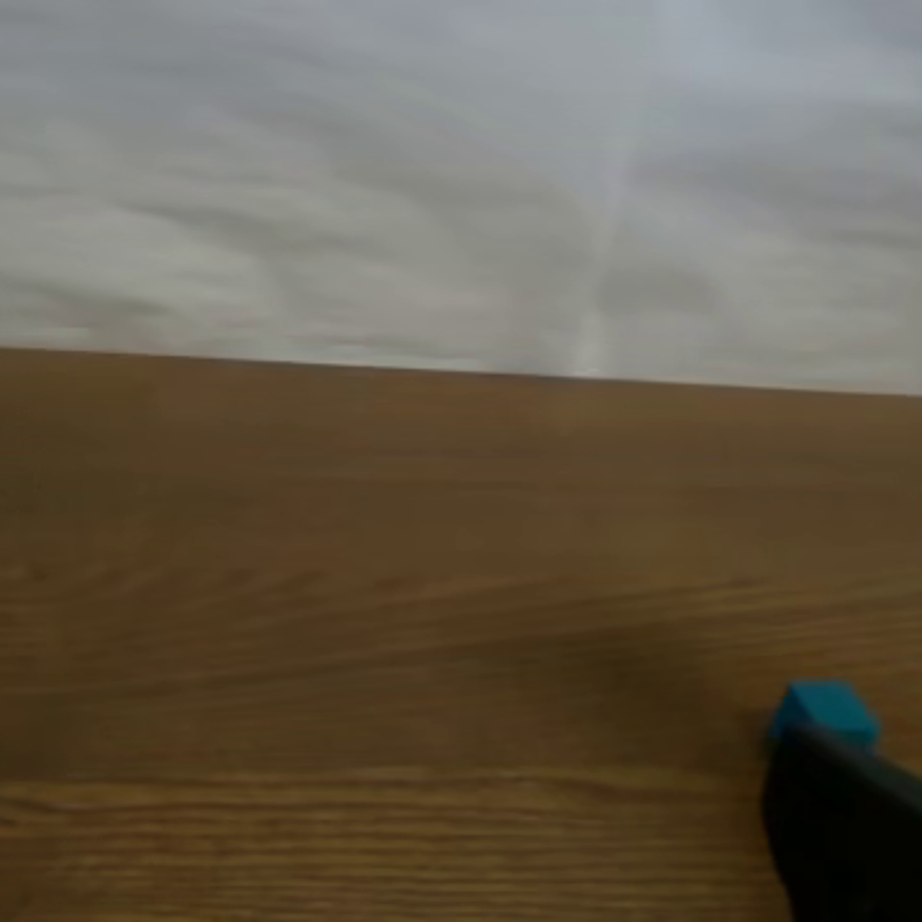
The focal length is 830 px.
So how far away from us is the small blue cube seen at (820, 700) in this picture?
(A) 17.0 cm (B) 4.4 cm (C) 33.3 cm (D) 8.7 cm

(C)

lateral delta fingertips to the small blue cube seen at (820, 700)
(A) 17.5 cm to the right (B) 17.5 cm to the left

(A)

